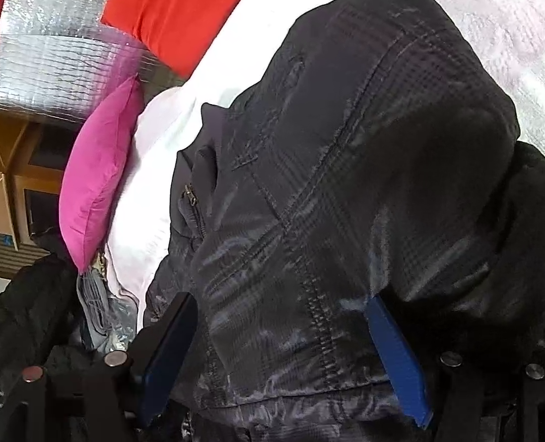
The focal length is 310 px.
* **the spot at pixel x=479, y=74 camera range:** 3.2 inches
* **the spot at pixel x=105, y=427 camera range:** 1.9 inches
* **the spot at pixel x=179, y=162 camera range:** 15.7 inches
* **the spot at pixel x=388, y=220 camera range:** 4.2 inches
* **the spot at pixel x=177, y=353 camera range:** 3.6 inches
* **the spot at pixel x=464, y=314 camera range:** 3.2 inches
